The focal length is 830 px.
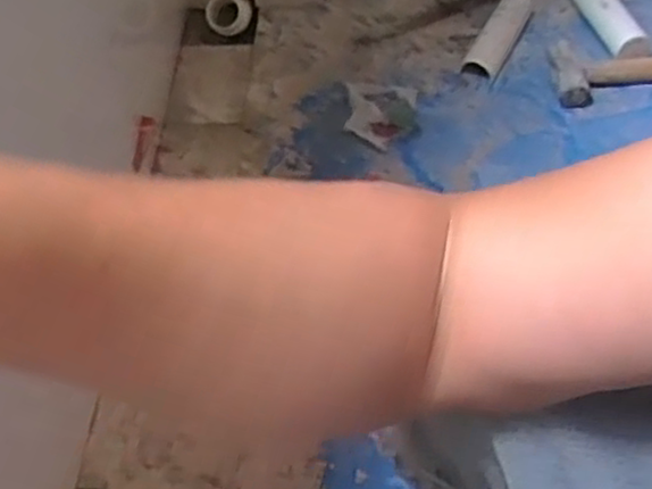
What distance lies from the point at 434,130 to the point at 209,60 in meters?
0.336

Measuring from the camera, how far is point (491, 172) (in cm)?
102.5

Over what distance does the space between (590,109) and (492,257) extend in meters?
0.842

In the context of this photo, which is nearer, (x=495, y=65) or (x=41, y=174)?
(x=41, y=174)

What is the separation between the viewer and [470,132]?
1040 mm

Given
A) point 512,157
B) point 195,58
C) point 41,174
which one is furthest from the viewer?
point 195,58

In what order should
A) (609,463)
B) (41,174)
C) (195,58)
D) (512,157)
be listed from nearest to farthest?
(41,174), (609,463), (512,157), (195,58)

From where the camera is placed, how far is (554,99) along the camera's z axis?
1.079 meters

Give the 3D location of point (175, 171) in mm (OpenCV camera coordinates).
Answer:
(-191, -93, 1053)

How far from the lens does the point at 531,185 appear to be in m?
0.328

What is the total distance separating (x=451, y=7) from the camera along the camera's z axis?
1215 mm

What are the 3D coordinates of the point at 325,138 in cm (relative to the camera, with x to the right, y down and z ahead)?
(-0.1, -13.5, 105.3)

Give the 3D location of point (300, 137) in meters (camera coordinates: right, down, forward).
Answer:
(-0.033, -0.137, 1.058)

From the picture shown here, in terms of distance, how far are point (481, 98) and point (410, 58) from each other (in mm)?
119

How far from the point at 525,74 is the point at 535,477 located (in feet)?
2.795

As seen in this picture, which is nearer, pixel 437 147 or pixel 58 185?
pixel 58 185

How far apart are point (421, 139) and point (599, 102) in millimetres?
246

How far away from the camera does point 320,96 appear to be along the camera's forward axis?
109.2 cm

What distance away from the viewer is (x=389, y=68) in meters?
1.142

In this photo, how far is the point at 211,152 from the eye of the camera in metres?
1.043

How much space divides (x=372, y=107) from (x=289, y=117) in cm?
11.1

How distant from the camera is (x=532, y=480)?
353 millimetres
